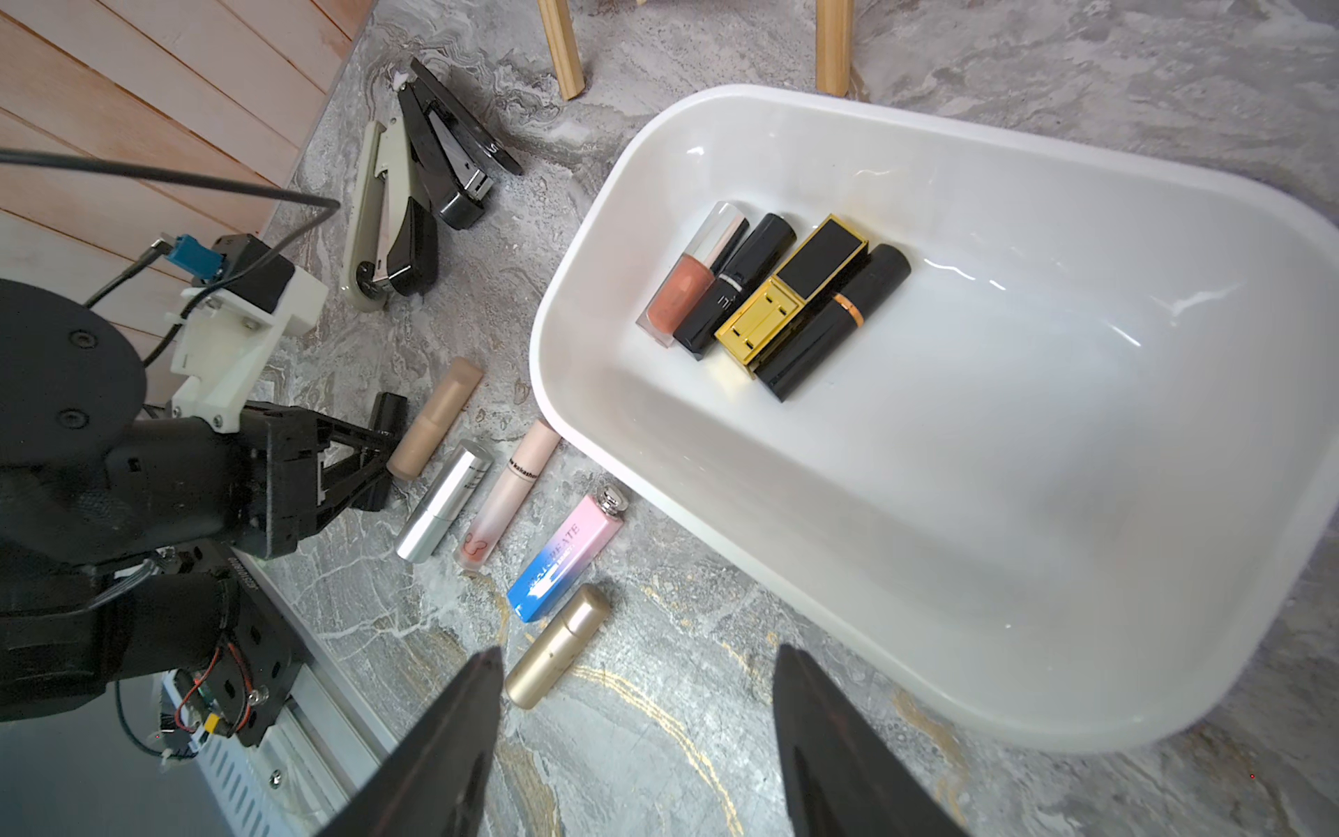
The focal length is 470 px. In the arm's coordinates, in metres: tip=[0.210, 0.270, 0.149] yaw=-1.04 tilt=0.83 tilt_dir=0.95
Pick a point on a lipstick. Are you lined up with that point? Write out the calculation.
Lipstick: pixel (872, 286)
Spot straight below the gripper: (767, 611)
Offset right in the picture ≈ 0.057 m
Offset up in the picture ≈ 0.131 m
Picture right, in the arm's axes = (cos(yaw), sin(yaw)) = (cos(-1.04), sin(-1.04)) = (0.506, -0.862)
Picture up, in the arm's axes = (-sin(yaw), cos(yaw)) = (0.862, 0.506)
Move = offset right × picture right + offset up × picture up = 0.057 × (0.506, -0.862) + 0.131 × (0.862, 0.506) = (0.142, 0.017) m
New position = tip + move = (0.210, 0.270) + (0.142, 0.017) = (0.352, 0.287) m
Distance to move = √(0.142² + 0.017²) = 0.143 m
Lined up (within 0.02 m)? 0.143 ≥ 0.02, so no
